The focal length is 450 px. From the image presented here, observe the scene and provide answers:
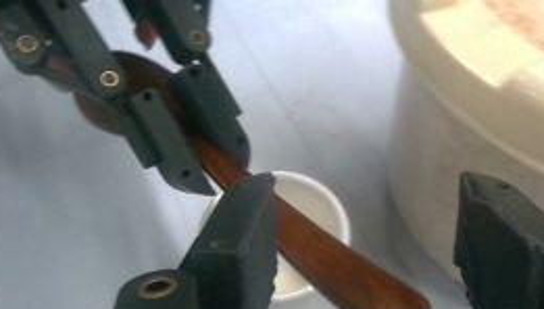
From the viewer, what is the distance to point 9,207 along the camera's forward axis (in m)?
0.290

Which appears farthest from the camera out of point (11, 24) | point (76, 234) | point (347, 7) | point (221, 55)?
point (347, 7)

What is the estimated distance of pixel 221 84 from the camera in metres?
0.162

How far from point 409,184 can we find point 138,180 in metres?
0.172

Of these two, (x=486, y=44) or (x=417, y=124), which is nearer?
(x=486, y=44)

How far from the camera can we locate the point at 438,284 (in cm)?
24.0

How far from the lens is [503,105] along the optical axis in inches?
5.07

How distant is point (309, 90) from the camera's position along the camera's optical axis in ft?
1.143

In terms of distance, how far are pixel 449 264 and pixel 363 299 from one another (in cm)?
13.1

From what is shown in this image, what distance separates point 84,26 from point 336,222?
118 mm

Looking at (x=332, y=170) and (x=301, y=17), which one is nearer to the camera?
(x=332, y=170)

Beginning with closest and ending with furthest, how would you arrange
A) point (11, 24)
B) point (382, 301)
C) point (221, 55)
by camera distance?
point (382, 301), point (11, 24), point (221, 55)

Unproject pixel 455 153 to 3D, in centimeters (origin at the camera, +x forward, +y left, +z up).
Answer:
(17.1, -7.2, 0.1)

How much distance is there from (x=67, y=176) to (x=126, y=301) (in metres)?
0.262

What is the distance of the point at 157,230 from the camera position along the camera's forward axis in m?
0.274

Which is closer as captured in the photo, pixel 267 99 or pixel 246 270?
pixel 246 270

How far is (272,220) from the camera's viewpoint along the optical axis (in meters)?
0.092

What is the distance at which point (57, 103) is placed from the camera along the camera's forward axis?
0.345 m

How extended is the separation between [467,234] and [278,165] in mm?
217

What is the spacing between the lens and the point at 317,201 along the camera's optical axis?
8.03 inches

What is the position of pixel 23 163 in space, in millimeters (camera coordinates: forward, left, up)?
(312, 158, -7)

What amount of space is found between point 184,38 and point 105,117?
4.8 cm

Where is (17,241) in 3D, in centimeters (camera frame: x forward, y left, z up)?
(27.5, 14.4, -5.0)
